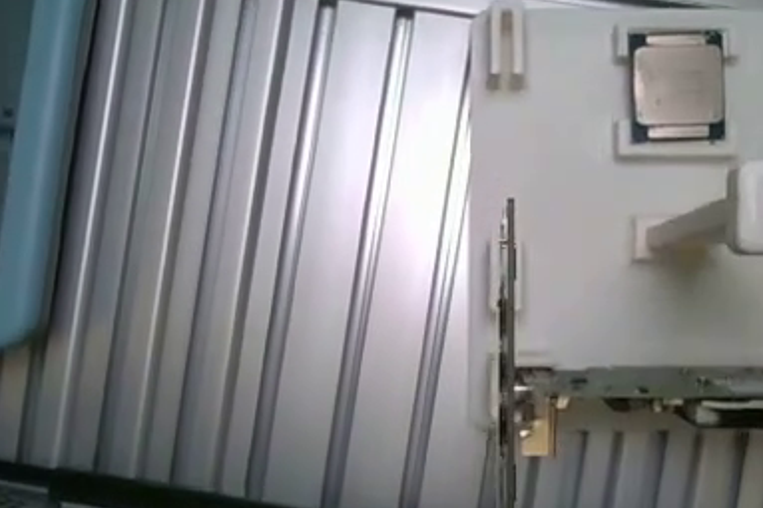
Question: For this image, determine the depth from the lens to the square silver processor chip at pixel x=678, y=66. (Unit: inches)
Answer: 14.7 in.

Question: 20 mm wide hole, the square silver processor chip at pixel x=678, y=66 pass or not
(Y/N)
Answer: N

